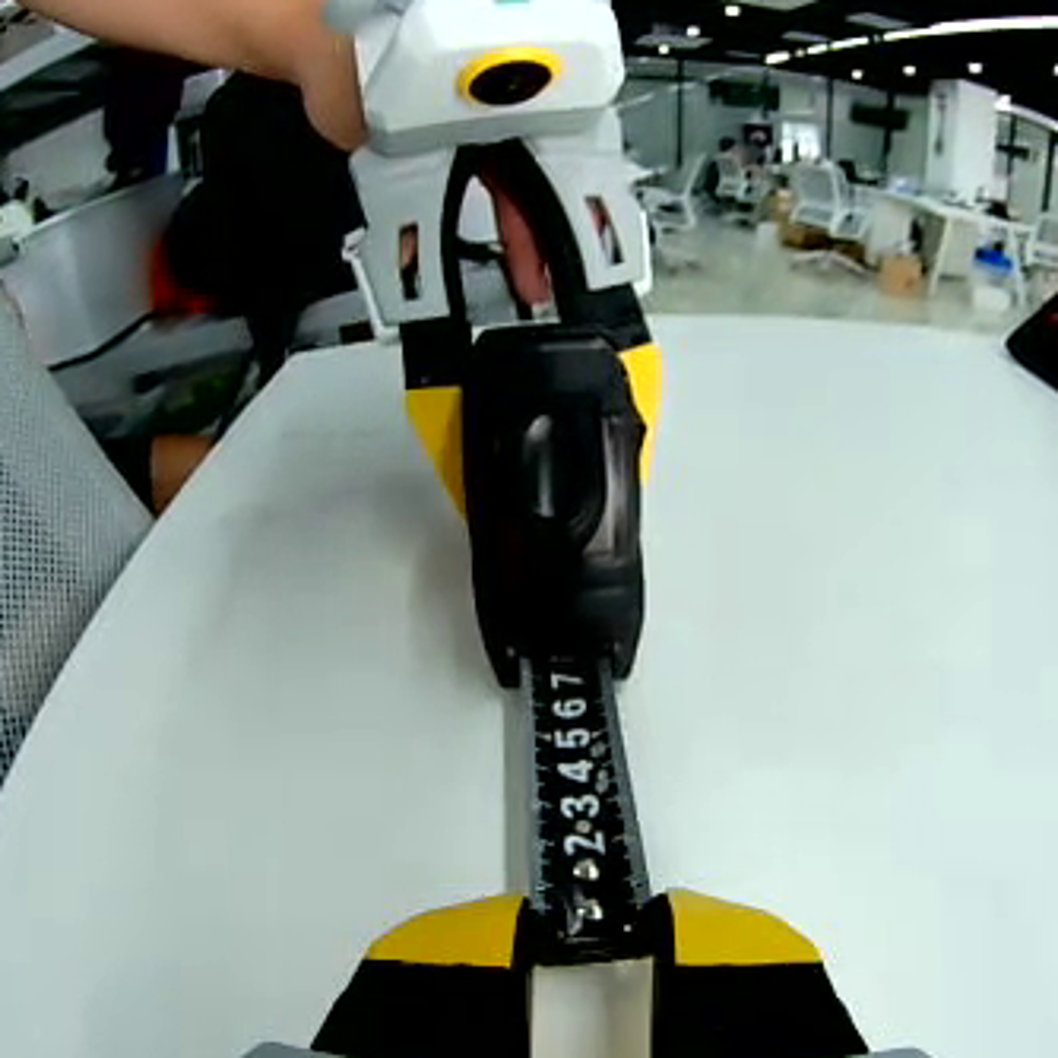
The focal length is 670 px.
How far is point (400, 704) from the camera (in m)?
0.185
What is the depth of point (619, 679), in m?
0.192
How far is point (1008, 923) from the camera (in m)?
0.119
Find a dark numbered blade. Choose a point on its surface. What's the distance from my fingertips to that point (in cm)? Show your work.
Where the fingertips would meet: pixel (616, 866), depth ~ 12.5 cm
Dark numbered blade: pixel (590, 882), depth ~ 11.5 cm
Forward = object depth - fingertip depth = 11.5 - 12.5 = -1.0 cm
Right of the fingertips ~ -0.5 cm
Down from the fingertips ~ -0.2 cm
Straight-line distance = sqrt(forward**2 + right**2 + down**2) = sqrt((-1.0)**2 + (-0.5)**2 + (-0.2)**2) = 1.1 cm
